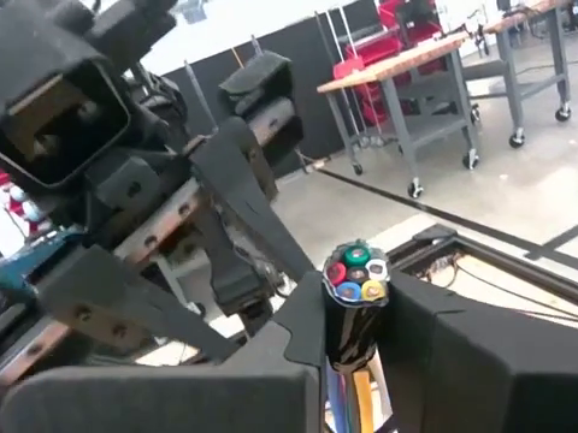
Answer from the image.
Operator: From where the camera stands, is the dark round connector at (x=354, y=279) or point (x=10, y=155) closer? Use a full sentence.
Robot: Comparing the dark round connector at (x=354, y=279) with point (x=10, y=155), the nearer to the camera is the dark round connector at (x=354, y=279).
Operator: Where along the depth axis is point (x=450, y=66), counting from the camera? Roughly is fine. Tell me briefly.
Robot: The camera sees point (x=450, y=66) at a depth of 3.1 metres.
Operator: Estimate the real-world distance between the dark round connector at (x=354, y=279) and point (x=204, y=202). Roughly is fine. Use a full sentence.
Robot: The vector from the dark round connector at (x=354, y=279) to point (x=204, y=202) has a length of 0.1 metres.
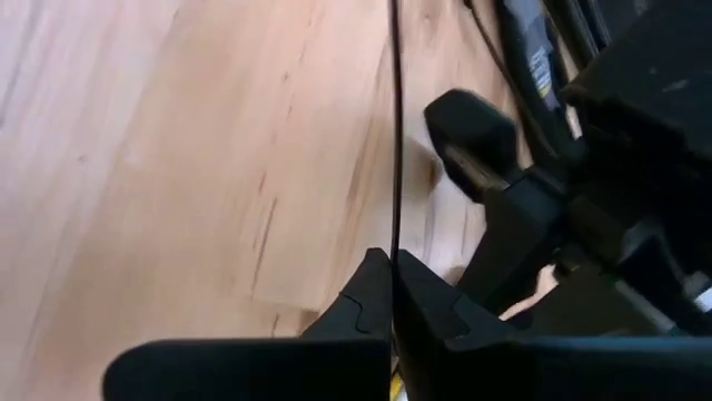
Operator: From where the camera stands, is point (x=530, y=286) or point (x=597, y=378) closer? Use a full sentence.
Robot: Comparing point (x=530, y=286) with point (x=597, y=378), the nearer to the camera is point (x=597, y=378).
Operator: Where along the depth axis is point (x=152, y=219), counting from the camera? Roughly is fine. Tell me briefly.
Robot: The camera sees point (x=152, y=219) at a depth of 0.1 metres.
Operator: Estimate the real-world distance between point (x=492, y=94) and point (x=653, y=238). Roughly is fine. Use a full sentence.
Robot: The vector from point (x=492, y=94) to point (x=653, y=238) has a length of 0.2 metres.
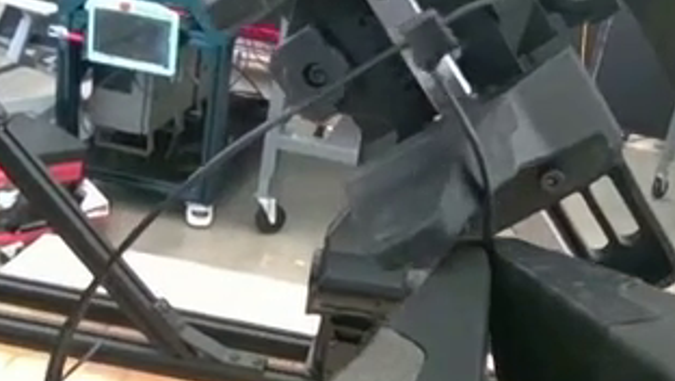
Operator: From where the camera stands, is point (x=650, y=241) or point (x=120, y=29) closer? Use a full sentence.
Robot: Comparing point (x=650, y=241) with point (x=120, y=29), the nearer to the camera is point (x=650, y=241).
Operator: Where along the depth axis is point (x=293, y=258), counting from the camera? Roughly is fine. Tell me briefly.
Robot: The camera sees point (x=293, y=258) at a depth of 2.6 metres.
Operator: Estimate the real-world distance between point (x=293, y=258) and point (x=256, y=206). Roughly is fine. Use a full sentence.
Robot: The vector from point (x=293, y=258) to point (x=256, y=206) has a length of 0.4 metres.
